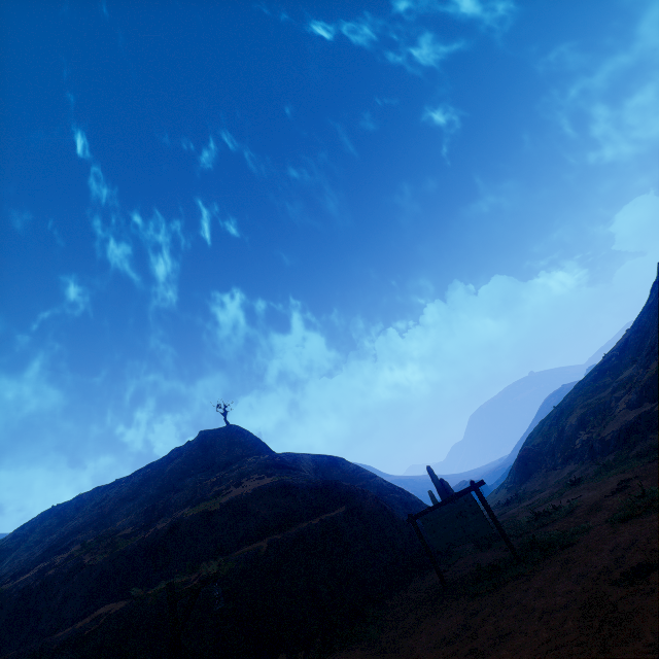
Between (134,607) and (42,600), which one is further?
(42,600)

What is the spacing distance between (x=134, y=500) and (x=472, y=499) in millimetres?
33790

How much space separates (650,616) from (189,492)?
28037 millimetres

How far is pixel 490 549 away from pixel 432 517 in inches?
161

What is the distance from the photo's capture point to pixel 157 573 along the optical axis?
15.4m

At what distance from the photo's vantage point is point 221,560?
12969 millimetres

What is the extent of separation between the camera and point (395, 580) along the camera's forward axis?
43.5 ft

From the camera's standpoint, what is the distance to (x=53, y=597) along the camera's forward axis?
16.4 meters

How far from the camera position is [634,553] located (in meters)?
6.12

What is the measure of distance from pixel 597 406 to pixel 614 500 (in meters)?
23.9

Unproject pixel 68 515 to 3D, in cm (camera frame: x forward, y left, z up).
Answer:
(3831, 3035, -2161)

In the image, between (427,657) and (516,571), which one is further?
(516,571)

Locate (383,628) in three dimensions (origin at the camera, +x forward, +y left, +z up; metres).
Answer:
(9.33, -1.53, -8.47)

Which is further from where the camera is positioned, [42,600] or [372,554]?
[42,600]

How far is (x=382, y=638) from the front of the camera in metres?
8.71

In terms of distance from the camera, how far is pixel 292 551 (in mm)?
12922

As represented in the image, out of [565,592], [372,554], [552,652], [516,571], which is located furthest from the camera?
[372,554]

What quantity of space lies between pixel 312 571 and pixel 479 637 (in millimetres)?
7668

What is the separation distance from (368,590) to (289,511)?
5.97 metres

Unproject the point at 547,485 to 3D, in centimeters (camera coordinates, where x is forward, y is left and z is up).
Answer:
(2750, -1818, -1302)

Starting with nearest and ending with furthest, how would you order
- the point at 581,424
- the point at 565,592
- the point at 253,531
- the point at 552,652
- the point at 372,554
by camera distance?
the point at 552,652 < the point at 565,592 < the point at 372,554 < the point at 253,531 < the point at 581,424

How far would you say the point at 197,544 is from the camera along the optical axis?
15.6m

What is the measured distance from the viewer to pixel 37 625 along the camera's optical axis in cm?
1551
